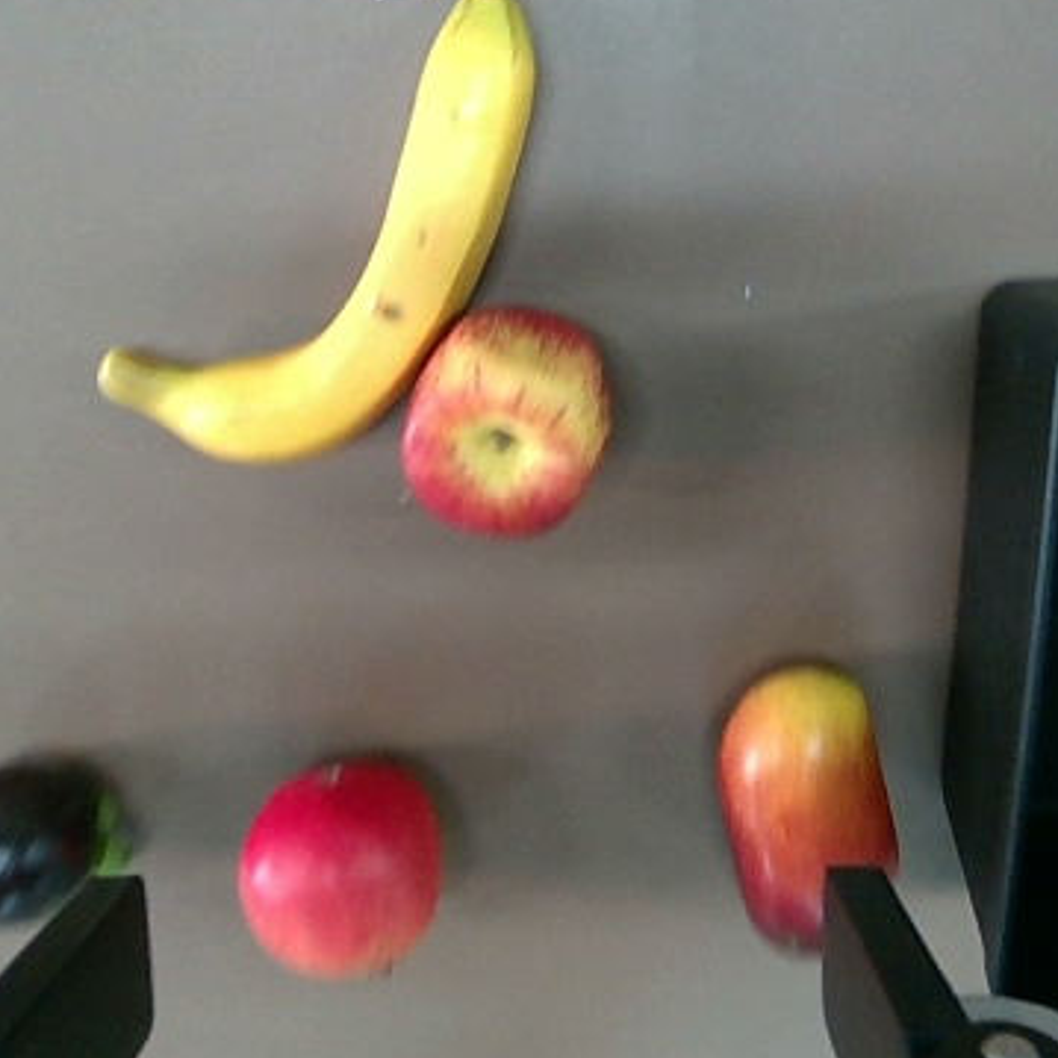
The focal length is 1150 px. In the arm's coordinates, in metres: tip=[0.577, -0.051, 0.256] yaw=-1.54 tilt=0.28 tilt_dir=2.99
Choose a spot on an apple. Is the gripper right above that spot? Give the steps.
Apple: pixel (505, 422)
Where the gripper would land: (563, 434)
Offset right in the image ~ -0.018 m
Offset up in the image ~ 0.003 m
Image right, in the arm's axes = (cos(yaw), sin(yaw)) = (cos(-1.54), sin(-1.54)) = (0.031, -1.000)
Image up, in the arm's axes = (-sin(yaw), cos(yaw)) = (1.000, 0.031)
Move = offset right * image right + offset up * image up = -0.018 * (0.031, -1.000) + 0.003 * (1.000, 0.031) = (0.002, 0.018) m
Target = tip + move = (0.577, -0.051) + (0.002, 0.018) = (0.579, -0.033) m
Length of the move = sqrt(0.002**2 + 0.018**2) = 0.018 m
Lined up (within 0.02 m)? 0.018 < 0.02, so yes
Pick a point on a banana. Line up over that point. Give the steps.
Banana: pixel (422, 251)
Where the gripper would land: (563, 434)
Offset right in the image ~ -0.045 m
Offset up in the image ~ 0.051 m
Image right, in the arm's axes = (cos(yaw), sin(yaw)) = (cos(-1.54), sin(-1.54)) = (0.031, -1.000)
Image up, in the arm's axes = (-sin(yaw), cos(yaw)) = (1.000, 0.031)
Move = offset right * image right + offset up * image up = -0.045 * (0.031, -1.000) + 0.051 * (1.000, 0.031) = (0.050, 0.047) m
Target = tip + move = (0.577, -0.051) + (0.050, 0.047) = (0.627, -0.004) m
Length of the move = sqrt(0.050**2 + 0.047**2) = 0.069 m
Lined up before moving (within 0.02 m)? 0.069 >= 0.02, so no
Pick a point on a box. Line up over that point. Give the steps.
Box: pixel (997, 573)
Where the gripper would land: (563, 434)
Offset right in the image ~ 0.140 m
Offset up in the image ~ -0.053 m
Image right, in the arm's axes = (cos(yaw), sin(yaw)) = (cos(-1.54), sin(-1.54)) = (0.031, -1.000)
Image up, in the arm's axes = (-sin(yaw), cos(yaw)) = (1.000, 0.031)
Move = offset right * image right + offset up * image up = 0.140 * (0.031, -1.000) + (-0.053) * (1.000, 0.031) = (-0.049, -0.142) m
Target = tip + move = (0.577, -0.051) + (-0.049, -0.142) = (0.528, -0.193) m
Length of the move = sqrt((-0.049)**2 + (-0.142)**2) = 0.150 m
Lined up before moving (within 0.02 m)? 0.150 >= 0.02, so no
